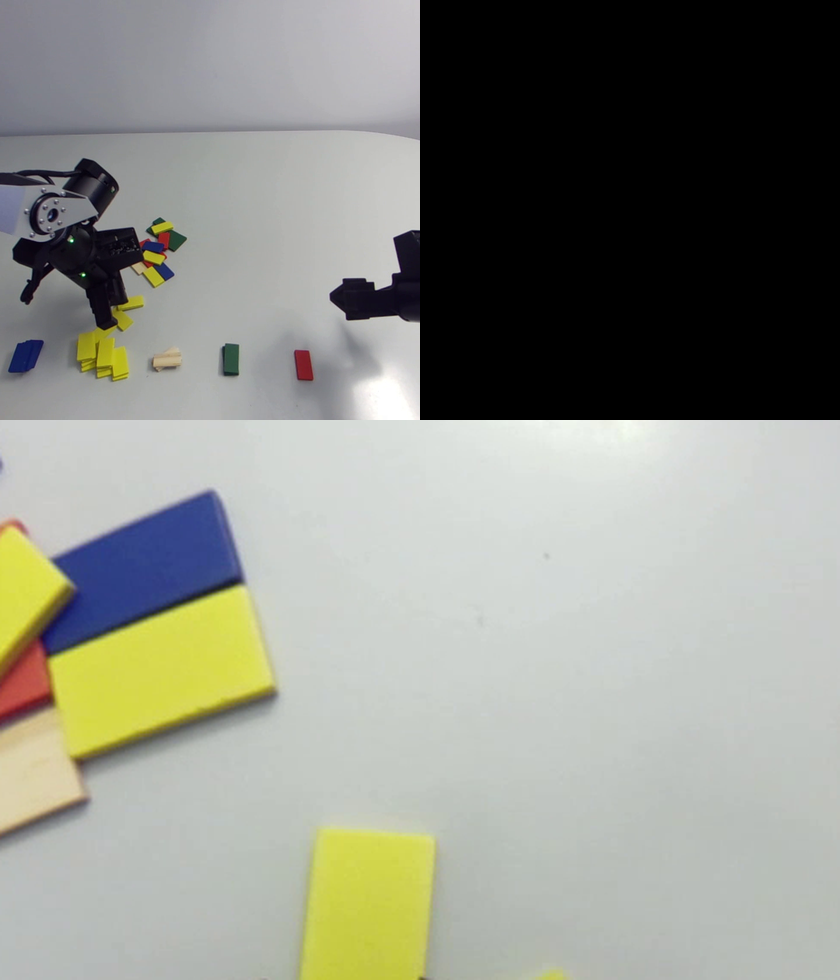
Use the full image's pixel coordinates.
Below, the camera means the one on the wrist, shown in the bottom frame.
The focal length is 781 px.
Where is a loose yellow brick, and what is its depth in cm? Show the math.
Position in the image: (364, 946)
Opposite edges: (304, 948), (423, 959)
Size in pixels = sqrt((423 - 304)^2 + (959 - 948)^2) = 120 px
Real size ≈ 2.1 cm
Depth = focal length * real size / size in pixels = 781 * 2.1 / 120 = 13.7 cm
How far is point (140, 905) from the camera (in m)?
0.144
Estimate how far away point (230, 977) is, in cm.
14.1
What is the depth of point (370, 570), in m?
0.144
